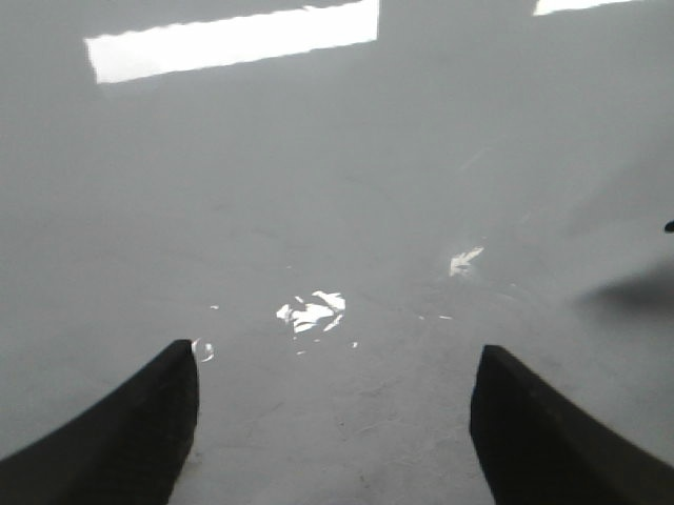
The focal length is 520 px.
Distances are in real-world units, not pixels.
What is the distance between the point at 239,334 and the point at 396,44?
5.79 inches

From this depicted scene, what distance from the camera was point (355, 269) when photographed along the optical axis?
0.220 m

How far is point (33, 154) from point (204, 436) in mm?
118

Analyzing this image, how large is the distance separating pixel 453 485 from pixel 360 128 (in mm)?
160

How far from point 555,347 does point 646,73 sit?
166 millimetres

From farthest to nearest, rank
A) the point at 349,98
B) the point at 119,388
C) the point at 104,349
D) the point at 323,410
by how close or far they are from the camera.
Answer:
1. the point at 349,98
2. the point at 323,410
3. the point at 104,349
4. the point at 119,388

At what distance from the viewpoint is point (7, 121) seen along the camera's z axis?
0.595 feet

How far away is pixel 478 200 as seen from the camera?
0.247m

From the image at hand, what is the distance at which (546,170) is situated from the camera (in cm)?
26.3

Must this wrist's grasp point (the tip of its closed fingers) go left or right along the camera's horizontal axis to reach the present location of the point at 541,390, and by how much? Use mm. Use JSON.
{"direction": "right", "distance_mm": 37}

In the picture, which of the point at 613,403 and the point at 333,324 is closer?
the point at 333,324

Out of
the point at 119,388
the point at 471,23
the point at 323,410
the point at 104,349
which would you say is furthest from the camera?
the point at 471,23

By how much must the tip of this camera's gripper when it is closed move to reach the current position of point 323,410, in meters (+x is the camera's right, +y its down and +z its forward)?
(-0.005, 0.039, 0.092)

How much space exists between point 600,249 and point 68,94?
25.3cm

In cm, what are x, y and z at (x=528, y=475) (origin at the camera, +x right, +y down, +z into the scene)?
(3.2, 4.2, 8.9)

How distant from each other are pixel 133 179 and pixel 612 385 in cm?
24.4

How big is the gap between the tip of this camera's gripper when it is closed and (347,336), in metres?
0.100

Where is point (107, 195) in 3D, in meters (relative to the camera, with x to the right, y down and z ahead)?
(-0.084, -0.013, 0.190)

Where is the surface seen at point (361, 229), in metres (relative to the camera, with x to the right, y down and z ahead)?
(0.010, -0.001, 0.223)

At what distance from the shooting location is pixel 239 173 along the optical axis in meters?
0.208

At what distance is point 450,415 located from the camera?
0.228 meters

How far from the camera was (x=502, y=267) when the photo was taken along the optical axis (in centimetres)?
24.7

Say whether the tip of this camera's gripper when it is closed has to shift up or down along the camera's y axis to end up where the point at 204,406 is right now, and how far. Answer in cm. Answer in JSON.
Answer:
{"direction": "down", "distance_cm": 3.2}

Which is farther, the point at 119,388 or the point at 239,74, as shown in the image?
the point at 239,74

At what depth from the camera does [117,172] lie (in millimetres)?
192

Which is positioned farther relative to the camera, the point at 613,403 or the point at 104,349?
the point at 613,403

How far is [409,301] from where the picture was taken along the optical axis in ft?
0.744
